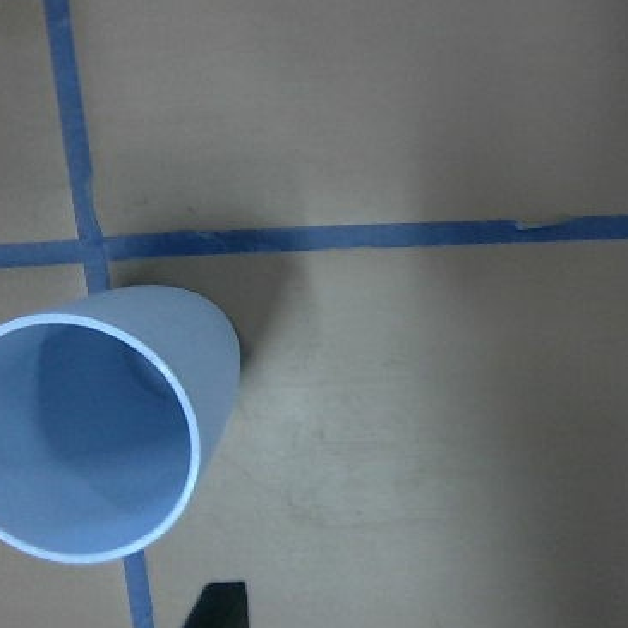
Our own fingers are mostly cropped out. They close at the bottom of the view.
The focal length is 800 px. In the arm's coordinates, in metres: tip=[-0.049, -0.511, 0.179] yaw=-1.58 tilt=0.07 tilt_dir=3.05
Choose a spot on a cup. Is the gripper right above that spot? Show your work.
Cup: at (81, 417)
Going straight down, the gripper lands at: (457, 375)
Gap right in the picture ≈ -0.145 m
Gap up in the picture ≈ -0.004 m
Picture right, in the arm's axes = (cos(yaw), sin(yaw)) = (cos(-1.58), sin(-1.58)) = (-0.009, -1.000)
Picture up, in the arm's axes = (-sin(yaw), cos(yaw)) = (1.000, -0.009)
Move = gap right · picture right + gap up · picture up = -0.145 · (-0.009, -1.000) + (-0.004) · (1.000, -0.009) = (-0.003, 0.145) m
Target = tip + move = (-0.049, -0.511) + (-0.003, 0.145) = (-0.052, -0.366) m
Length of the move = √((-0.003)² + 0.145²) = 0.145 m
Lined up (within 0.02 m)? 0.145 ≥ 0.02, so no
